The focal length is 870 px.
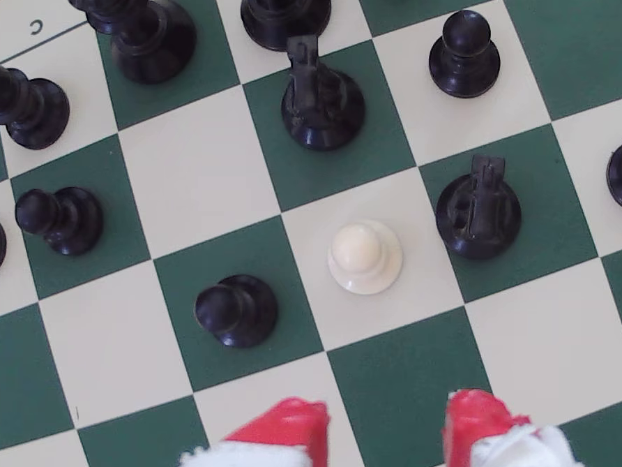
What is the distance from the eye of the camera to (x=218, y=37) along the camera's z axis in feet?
0.765

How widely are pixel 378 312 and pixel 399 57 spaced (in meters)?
0.068

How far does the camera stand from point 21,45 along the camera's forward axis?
0.242m

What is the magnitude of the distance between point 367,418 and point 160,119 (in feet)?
0.321

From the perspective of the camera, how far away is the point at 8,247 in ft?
0.774

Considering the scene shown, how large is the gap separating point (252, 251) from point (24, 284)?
0.069 m

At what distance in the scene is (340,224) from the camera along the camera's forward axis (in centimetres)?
22.3

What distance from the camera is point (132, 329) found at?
22.8 centimetres

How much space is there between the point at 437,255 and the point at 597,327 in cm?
4.6

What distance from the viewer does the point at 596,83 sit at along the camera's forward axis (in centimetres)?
21.7

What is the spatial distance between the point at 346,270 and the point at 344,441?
0.044 metres

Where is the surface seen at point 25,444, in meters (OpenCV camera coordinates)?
(-0.083, 0.060, 0.229)

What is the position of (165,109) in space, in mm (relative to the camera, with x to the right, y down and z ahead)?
(-40, -34, 233)

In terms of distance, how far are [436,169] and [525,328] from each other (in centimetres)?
4.7

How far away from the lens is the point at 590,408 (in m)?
0.209

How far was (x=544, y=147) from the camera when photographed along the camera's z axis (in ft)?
0.714

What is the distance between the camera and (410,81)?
0.736 ft

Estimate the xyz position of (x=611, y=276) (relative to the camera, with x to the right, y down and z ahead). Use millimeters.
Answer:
(77, 11, 212)
